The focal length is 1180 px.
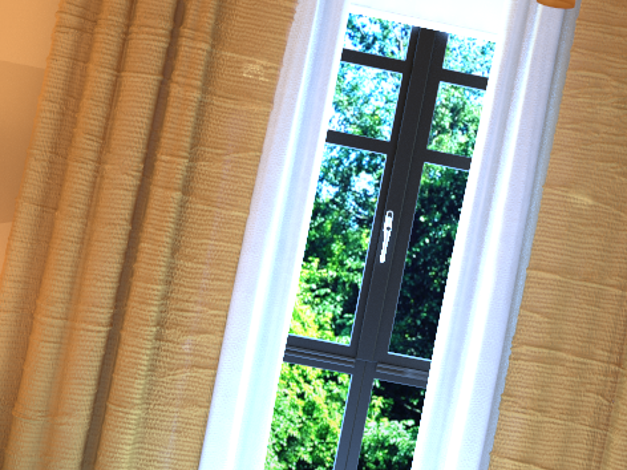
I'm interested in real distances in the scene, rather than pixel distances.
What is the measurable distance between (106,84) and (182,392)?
1017mm

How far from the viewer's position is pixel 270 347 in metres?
3.91

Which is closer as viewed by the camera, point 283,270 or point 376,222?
point 283,270

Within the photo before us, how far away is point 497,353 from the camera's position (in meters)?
3.85

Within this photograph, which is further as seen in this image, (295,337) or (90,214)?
(295,337)

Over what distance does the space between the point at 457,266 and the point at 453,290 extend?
80mm

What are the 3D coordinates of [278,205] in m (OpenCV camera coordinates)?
(-0.11, -0.10, 3.84)

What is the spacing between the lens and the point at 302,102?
388cm

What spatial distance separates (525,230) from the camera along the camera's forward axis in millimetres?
3948

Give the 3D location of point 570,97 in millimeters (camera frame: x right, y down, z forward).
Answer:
(851, -455, 3848)

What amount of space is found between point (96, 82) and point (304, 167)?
724 millimetres

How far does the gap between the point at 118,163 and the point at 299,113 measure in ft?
2.00

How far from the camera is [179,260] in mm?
3830

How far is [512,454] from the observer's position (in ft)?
12.7

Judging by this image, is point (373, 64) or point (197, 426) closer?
point (197, 426)

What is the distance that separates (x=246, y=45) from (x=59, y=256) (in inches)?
35.3

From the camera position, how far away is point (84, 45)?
3809 mm

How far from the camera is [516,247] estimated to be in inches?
151

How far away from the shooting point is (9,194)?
3.96 m

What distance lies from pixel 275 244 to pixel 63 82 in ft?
2.82

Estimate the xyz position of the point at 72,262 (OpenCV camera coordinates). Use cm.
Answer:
(-76, 8, 376)
